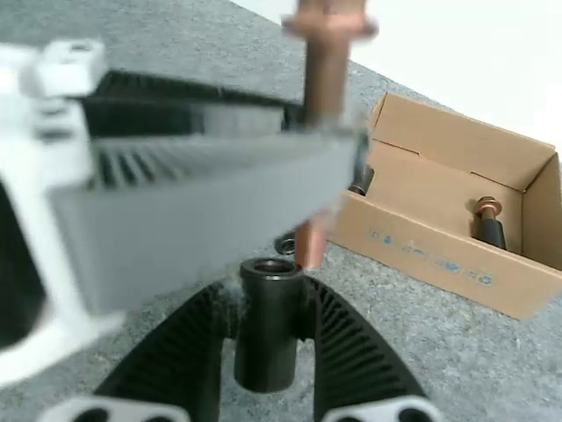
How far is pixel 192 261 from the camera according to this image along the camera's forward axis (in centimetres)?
7.0

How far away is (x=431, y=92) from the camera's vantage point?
0.48 meters

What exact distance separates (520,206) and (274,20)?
0.41 meters

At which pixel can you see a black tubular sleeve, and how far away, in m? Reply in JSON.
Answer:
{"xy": [270, 326], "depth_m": 0.114}

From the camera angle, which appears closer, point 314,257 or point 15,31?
point 314,257

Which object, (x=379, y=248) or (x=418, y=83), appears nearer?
(x=379, y=248)

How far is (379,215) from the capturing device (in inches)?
10.38

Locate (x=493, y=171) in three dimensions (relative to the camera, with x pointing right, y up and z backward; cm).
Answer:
(18.8, 3.6, -36.8)

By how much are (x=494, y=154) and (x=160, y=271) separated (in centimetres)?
36.1

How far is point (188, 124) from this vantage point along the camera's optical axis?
11.3 centimetres

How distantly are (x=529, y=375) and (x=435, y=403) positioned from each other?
2.70 inches

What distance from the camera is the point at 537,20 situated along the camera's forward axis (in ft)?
1.23

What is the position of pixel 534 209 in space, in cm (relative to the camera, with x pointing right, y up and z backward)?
(20.0, 0.1, -32.6)

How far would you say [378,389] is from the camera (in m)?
0.08

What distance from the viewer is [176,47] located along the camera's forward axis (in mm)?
469

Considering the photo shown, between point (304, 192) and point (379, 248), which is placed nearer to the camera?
point (304, 192)

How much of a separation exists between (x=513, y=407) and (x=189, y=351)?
221 millimetres

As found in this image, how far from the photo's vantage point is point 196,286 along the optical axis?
0.832 ft
